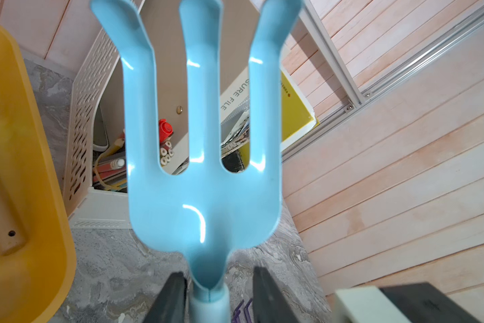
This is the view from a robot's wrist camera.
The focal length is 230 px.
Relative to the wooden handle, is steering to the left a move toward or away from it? toward
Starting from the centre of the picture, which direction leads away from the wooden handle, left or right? right
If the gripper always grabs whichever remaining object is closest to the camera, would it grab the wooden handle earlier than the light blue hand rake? no
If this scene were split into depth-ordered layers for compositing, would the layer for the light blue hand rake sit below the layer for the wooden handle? no
